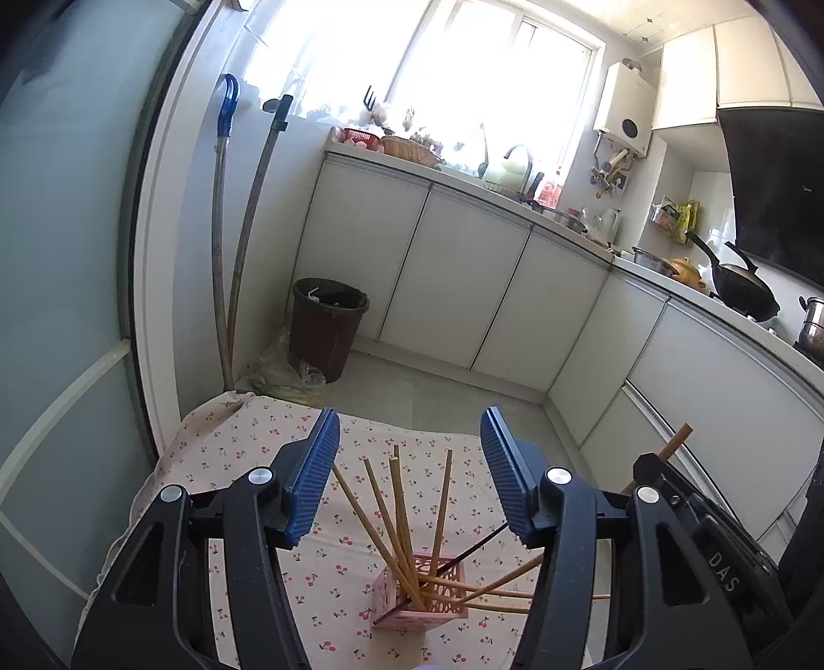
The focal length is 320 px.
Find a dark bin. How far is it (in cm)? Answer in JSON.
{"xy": [322, 336], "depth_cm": 94.7}
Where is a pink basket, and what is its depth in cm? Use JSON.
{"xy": [384, 589], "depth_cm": 24.3}
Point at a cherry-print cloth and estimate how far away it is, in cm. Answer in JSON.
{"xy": [233, 433], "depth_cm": 42.7}
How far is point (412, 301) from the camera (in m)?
1.194
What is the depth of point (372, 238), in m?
1.095
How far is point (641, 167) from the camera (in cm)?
125.4
